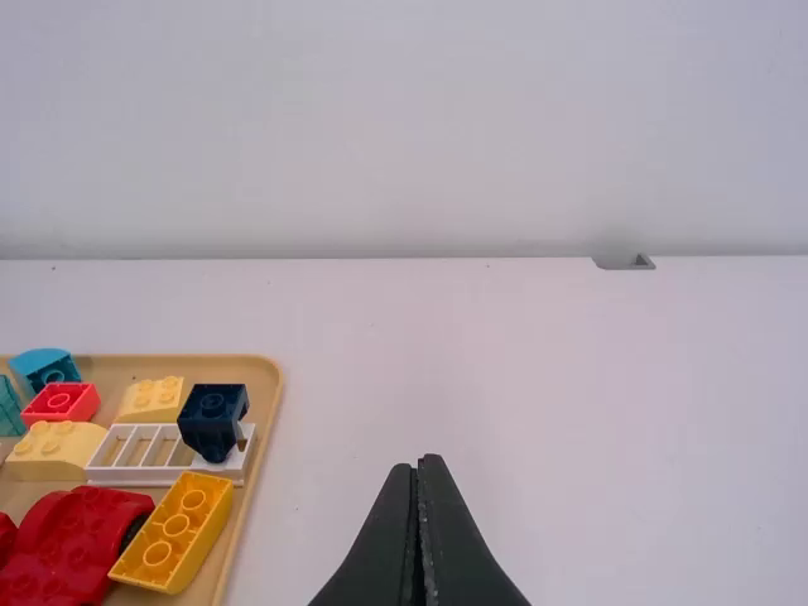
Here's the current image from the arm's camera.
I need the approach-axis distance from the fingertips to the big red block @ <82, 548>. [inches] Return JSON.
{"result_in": 3.9}
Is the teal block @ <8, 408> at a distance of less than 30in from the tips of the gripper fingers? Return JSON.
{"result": true}
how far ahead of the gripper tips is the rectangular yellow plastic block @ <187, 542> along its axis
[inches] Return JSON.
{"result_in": 4.1}
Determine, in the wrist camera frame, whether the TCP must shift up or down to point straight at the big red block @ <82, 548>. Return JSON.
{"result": "down"}
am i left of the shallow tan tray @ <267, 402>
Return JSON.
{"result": false}
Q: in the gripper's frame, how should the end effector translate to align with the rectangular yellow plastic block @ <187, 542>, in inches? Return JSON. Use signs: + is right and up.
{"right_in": -4.7, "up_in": -5.8}
